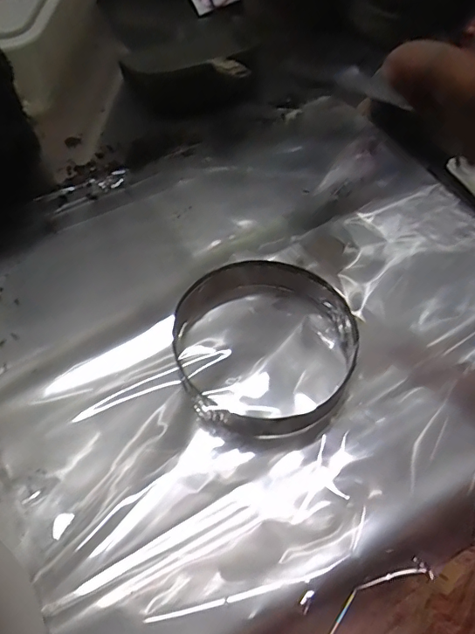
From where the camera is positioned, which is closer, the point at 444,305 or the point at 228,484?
the point at 228,484

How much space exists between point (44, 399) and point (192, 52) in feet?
2.636

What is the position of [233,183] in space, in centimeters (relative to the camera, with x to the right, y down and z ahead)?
(-0.5, -18.5, 68.0)

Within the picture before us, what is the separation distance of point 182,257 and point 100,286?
0.360ft

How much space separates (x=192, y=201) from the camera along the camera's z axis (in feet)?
2.166

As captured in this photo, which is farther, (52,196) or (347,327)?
(52,196)

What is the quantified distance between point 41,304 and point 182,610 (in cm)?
37.4

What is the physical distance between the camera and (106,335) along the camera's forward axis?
0.605m

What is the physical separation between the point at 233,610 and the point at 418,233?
1.532 ft

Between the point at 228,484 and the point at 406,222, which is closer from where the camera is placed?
the point at 228,484

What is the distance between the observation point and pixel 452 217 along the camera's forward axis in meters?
0.624

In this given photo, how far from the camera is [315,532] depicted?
444mm

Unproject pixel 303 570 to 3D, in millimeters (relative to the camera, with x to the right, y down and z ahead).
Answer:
(59, 226, 436)

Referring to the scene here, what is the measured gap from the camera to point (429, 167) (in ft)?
2.128

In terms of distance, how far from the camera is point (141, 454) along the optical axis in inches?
20.13

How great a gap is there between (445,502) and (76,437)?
14.68 inches

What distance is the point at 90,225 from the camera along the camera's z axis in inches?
25.21

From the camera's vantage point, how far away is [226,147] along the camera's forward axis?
756 mm

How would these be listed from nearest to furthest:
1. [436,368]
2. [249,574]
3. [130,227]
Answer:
[249,574] < [436,368] < [130,227]

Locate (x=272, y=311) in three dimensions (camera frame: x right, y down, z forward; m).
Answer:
(0.043, -0.007, 0.595)

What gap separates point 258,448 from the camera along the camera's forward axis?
0.494m

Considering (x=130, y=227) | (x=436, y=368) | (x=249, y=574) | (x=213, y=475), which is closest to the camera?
(x=249, y=574)

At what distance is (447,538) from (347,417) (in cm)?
14.1
